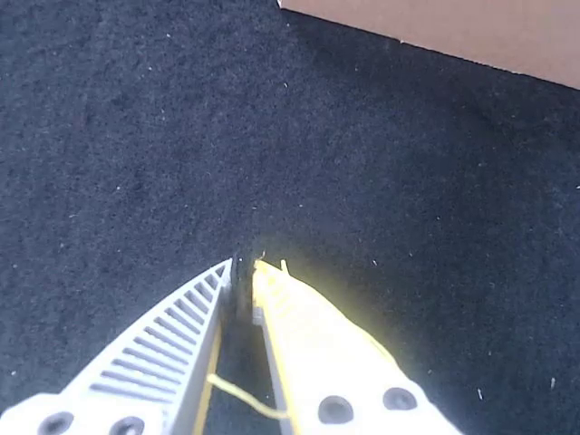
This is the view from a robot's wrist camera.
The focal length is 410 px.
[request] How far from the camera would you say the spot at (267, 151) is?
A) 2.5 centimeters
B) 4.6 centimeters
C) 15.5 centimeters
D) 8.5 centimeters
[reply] C
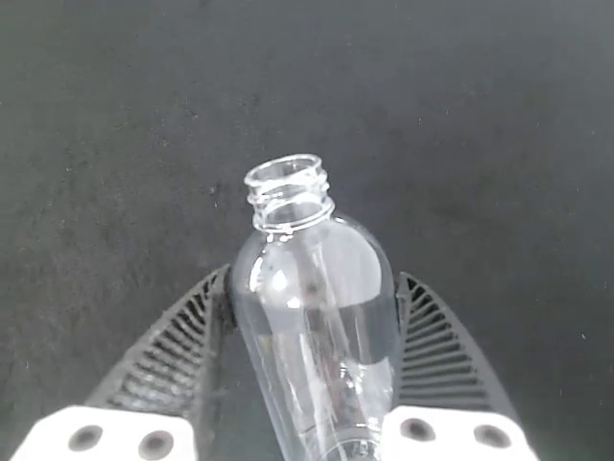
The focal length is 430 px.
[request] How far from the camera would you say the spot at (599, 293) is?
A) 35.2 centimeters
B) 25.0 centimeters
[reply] B
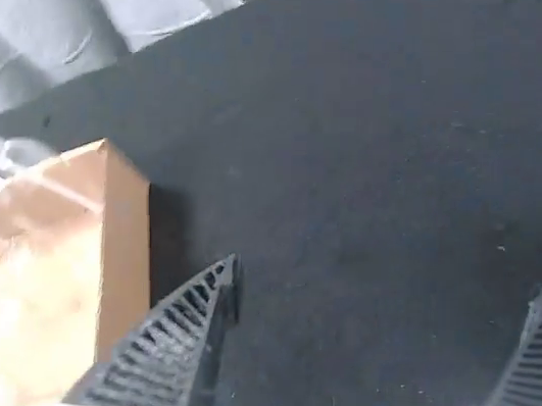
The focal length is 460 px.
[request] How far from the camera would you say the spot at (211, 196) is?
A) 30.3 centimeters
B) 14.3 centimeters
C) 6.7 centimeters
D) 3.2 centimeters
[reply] A
